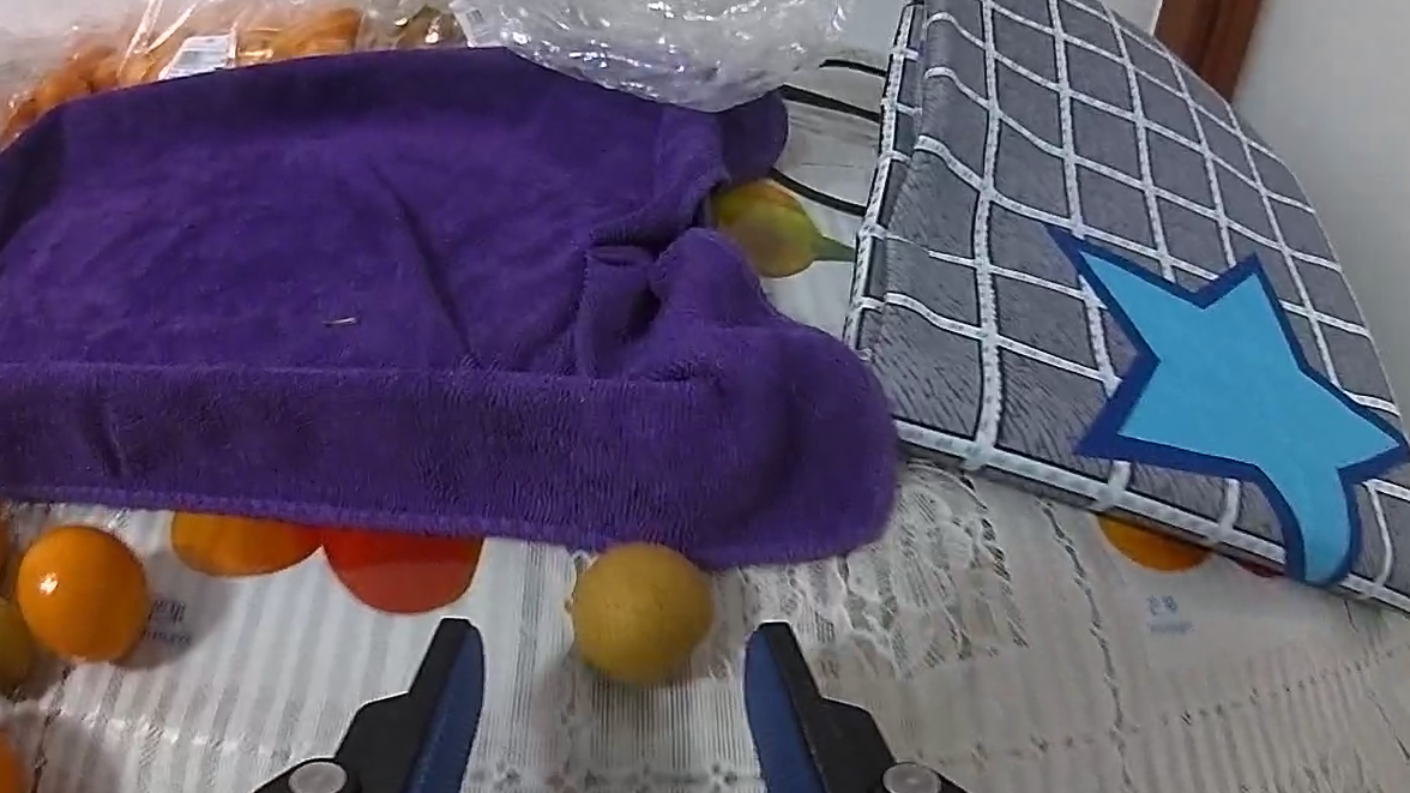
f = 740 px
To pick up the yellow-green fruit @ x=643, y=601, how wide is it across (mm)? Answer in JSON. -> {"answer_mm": 26}
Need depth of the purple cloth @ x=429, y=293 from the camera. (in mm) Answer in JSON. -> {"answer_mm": 211}
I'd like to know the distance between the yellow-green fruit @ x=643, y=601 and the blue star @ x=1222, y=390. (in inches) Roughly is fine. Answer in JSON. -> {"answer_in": 8}
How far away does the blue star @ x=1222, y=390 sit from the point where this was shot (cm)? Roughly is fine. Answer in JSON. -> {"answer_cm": 18}
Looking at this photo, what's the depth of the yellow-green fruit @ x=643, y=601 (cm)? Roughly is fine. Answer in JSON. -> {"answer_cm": 13}
